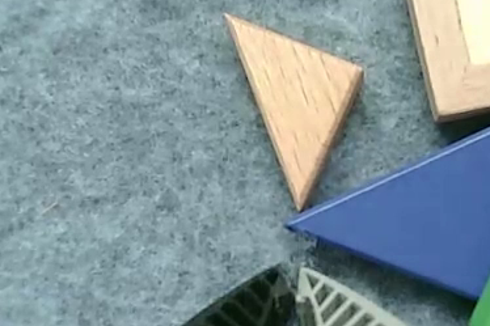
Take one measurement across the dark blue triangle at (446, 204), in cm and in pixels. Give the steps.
Real size ~ 2.9 cm
Endpoints: (425, 159), (484, 287)
Apparent size = sqrt((484 - 425)**2 + (287 - 159)**2) = 141 px
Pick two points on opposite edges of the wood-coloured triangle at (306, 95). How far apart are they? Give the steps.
Real size ~ 2.4 cm
Endpoints: (260, 113), (362, 74)
Apparent size = sqrt((362 - 260)**2 + (113 - 74)**2) = 109 px
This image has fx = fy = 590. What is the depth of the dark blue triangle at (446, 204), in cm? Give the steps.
Depth = focal length * real size / apparent size = 590 * 2.9 / 141 = 12.1 cm
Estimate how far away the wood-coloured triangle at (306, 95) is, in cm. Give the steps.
Depth = focal length * real size / apparent size = 590 * 2.4 / 109 = 13.0 cm
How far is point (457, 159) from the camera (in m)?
0.127
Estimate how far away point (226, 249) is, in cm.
13.9
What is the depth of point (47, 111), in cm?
14.5
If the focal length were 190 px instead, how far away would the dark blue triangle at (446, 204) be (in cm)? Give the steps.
Depth = focal length * real size / apparent size = 190 * 2.9 / 141 = 3.9 cm
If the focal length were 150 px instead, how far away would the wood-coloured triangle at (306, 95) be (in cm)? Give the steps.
Depth = focal length * real size / apparent size = 150 * 2.4 / 109 = 3.3 cm
